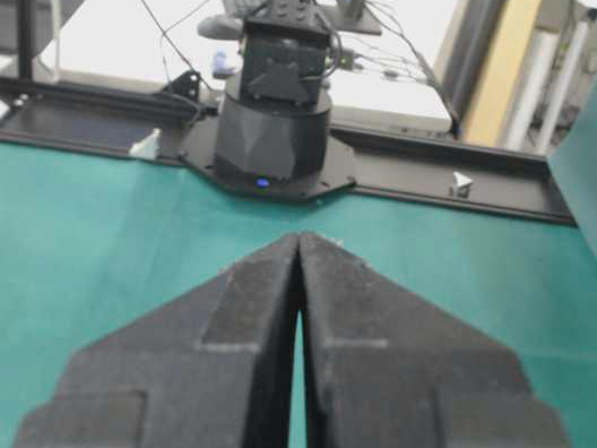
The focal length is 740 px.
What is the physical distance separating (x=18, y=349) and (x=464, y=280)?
396 mm

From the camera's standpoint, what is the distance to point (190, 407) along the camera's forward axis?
3.13 inches

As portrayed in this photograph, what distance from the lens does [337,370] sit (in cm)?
8.6

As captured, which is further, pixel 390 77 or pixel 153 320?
pixel 390 77

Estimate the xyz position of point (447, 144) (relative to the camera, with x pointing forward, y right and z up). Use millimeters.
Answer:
(884, 179, 96)

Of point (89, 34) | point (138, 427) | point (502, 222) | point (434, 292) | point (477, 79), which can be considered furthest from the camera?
point (477, 79)

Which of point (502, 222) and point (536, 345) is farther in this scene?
point (502, 222)

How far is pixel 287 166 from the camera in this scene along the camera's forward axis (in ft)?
2.463

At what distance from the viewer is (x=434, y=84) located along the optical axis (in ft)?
3.803

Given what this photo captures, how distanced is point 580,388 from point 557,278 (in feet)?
0.526

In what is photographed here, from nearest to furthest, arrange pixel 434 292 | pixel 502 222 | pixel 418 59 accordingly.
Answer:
pixel 434 292 < pixel 502 222 < pixel 418 59

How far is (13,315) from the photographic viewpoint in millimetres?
530

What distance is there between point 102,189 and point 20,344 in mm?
229

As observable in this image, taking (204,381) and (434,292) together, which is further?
(434,292)

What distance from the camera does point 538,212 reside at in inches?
31.85

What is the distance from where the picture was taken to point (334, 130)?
87.0cm

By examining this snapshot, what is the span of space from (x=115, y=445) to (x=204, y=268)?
55.3cm

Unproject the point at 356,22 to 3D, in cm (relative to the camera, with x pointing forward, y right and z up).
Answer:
(132.4, 10.5, 36.3)

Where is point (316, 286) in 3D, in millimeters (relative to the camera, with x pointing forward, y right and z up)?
(115, 3, -10)

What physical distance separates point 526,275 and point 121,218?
1.281 feet

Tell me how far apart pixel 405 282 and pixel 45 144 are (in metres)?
0.388

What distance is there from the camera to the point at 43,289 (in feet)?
1.841

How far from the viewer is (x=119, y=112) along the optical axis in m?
0.857
